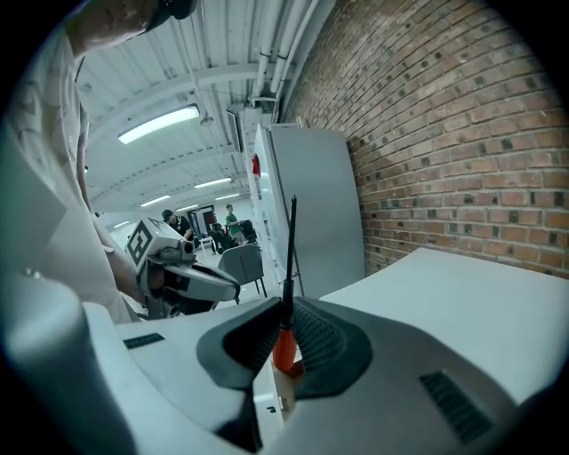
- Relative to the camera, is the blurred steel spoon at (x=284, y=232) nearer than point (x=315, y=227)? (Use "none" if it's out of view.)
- none
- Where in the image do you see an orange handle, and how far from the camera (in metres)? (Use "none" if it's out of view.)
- (x=284, y=348), 0.107m
